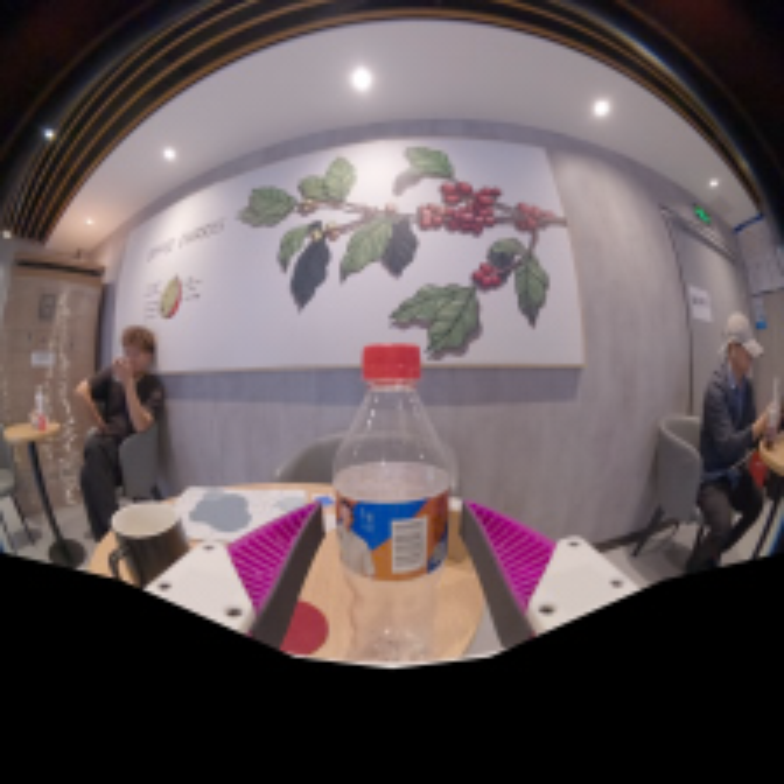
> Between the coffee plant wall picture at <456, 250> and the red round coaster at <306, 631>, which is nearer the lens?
the red round coaster
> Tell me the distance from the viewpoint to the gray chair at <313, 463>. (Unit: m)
1.132 meters
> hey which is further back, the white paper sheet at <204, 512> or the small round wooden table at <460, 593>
the white paper sheet
